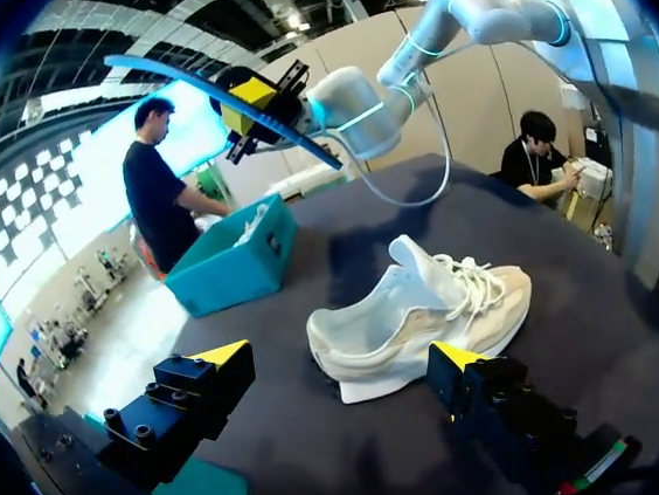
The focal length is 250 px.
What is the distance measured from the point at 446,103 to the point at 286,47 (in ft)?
18.962

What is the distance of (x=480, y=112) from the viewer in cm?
173.2

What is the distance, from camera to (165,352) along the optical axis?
6.455ft

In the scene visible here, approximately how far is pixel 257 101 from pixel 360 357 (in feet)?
0.795

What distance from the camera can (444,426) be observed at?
0.190m

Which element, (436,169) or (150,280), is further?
(150,280)

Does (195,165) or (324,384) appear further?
(195,165)

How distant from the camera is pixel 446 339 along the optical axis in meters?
0.223

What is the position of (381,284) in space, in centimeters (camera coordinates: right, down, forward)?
(6.0, 4.3, 28.0)

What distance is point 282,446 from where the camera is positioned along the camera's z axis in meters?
0.236

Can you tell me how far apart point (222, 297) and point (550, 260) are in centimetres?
69.6

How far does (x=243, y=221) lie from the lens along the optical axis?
860mm

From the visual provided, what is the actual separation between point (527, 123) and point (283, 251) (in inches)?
52.23

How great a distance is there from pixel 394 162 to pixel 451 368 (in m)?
2.350

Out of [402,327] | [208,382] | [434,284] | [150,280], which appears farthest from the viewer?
[150,280]

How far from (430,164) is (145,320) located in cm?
402.6

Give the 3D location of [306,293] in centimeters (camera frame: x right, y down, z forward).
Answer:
(-4.8, 9.4, 50.6)

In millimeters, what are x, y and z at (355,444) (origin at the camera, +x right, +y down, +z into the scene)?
(27, 222, 214)

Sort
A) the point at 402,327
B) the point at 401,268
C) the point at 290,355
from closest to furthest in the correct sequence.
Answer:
the point at 402,327 < the point at 401,268 < the point at 290,355

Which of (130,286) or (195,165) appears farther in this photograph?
(130,286)

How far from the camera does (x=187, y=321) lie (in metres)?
0.609

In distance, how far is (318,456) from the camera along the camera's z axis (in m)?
0.212

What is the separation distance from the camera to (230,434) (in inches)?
10.56
